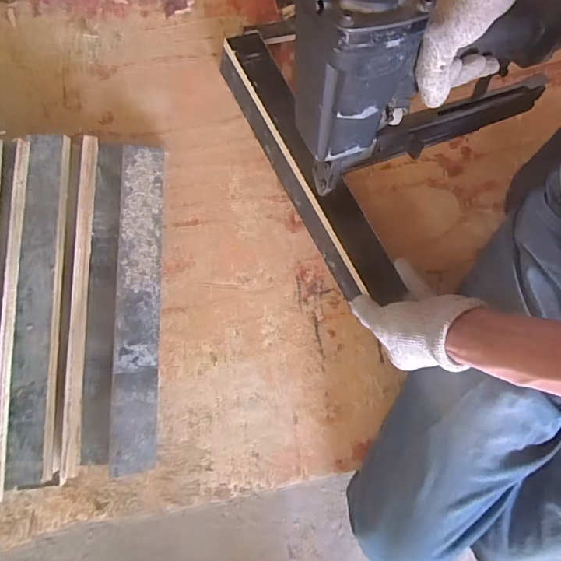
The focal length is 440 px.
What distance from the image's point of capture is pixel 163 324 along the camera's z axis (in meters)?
0.556

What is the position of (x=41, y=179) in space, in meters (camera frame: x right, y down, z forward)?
(-0.263, -0.118, 0.511)

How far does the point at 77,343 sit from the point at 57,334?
0.023 meters

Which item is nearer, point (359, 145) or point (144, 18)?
point (359, 145)

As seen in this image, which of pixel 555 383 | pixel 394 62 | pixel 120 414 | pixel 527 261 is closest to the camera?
pixel 394 62

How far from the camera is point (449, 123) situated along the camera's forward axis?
441 mm

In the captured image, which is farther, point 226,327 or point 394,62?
point 226,327

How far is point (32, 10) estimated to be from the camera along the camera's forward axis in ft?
1.908

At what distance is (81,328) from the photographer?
52.2 cm

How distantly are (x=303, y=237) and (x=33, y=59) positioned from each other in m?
0.430

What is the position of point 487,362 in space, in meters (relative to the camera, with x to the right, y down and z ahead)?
(0.171, 0.066, 0.352)

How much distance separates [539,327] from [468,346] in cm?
5.9

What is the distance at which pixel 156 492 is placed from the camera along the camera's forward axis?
556 millimetres

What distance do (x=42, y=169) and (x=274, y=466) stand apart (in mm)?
430

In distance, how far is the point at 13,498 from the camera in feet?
1.859

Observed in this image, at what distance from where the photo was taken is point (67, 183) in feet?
1.682

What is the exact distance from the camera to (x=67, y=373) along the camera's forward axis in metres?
0.511

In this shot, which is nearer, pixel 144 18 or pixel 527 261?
pixel 527 261

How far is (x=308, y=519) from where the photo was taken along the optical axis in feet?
3.860

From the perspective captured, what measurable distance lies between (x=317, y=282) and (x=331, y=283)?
17 millimetres

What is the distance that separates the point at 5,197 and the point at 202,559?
3.435ft

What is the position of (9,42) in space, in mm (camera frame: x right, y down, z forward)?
(-356, -321, 586)

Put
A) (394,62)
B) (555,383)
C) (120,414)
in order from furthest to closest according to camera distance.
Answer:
(120,414) > (555,383) > (394,62)
